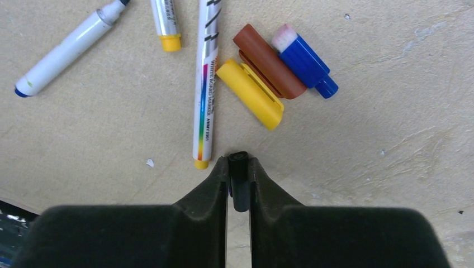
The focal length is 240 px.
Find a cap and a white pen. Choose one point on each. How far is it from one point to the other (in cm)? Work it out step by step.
Cap: pixel (239, 77), depth ≈ 11.9 cm
White pen: pixel (98, 23), depth ≈ 11.3 cm
Difference in the image plane ≈ 7.1 cm
Depth difference = 11.9 − 11.3 = 0.6 cm
Distance = √(difference in the image plane² + depth difference²) = √(7.1² + 0.6²) = 7.1 cm
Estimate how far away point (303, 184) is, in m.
0.156
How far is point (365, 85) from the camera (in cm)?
12.4
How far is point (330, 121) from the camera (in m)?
0.135
